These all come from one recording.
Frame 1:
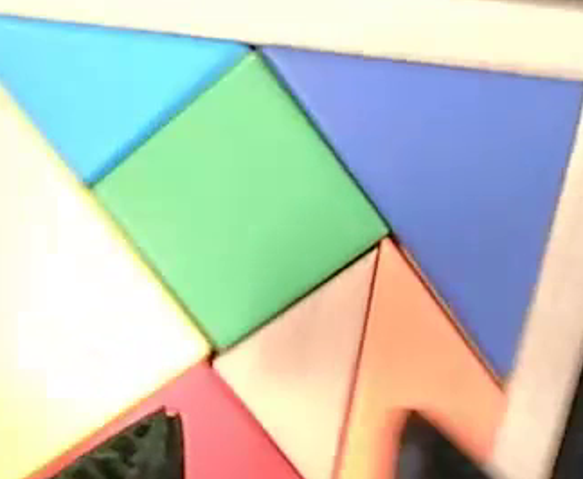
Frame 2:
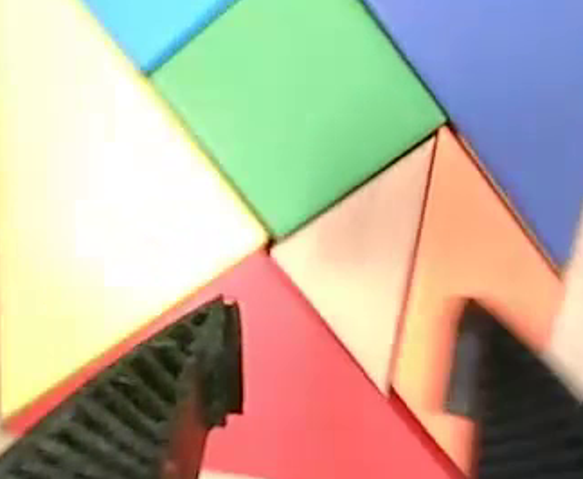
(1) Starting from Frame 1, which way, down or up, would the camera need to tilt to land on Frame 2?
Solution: down
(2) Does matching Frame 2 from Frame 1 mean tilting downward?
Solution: yes
